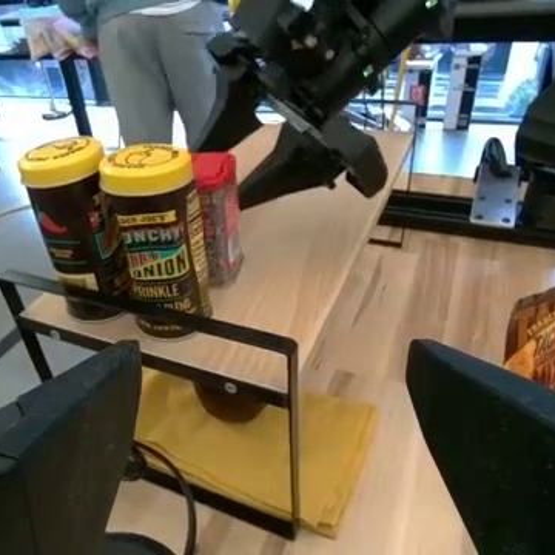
Of the two objects, the yellow-lidded spice jar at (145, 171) and the yellow lid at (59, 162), the one that is longer in reality is the yellow-lidded spice jar.
Left/right direction to push the yellow lid to the yellow cloth at (227, 455): right.
The yellow-lidded spice jar is the target; the vertical direction the yellow cloth at (227, 455) needs to travel in the image is up.
If the yellow-lidded spice jar were picked up and set down at the yellow lid, it would have traveled across the image to the left.
toward the yellow-lidded spice jar, the camera-relative depth direction for the yellow cloth at (227, 455): closer
